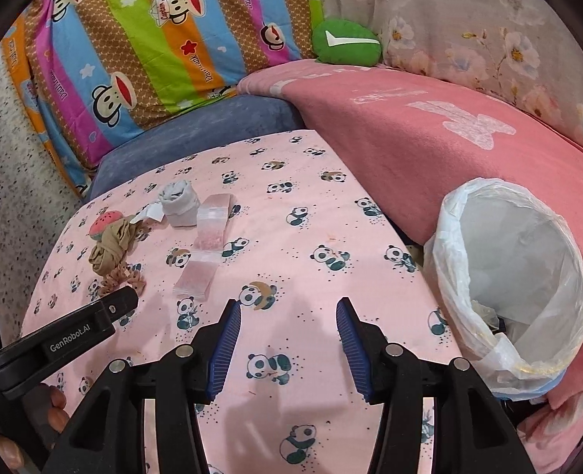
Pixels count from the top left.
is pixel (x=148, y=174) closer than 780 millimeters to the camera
Yes.
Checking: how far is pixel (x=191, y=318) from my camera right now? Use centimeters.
Approximately 20.0 centimeters.
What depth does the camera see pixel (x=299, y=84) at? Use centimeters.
Approximately 64.1 centimeters.
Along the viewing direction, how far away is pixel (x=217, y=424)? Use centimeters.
Approximately 13.2 centimeters.
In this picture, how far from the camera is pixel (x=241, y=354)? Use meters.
Approximately 0.172 meters.
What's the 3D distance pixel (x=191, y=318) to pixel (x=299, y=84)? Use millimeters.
Approximately 722 millimeters.
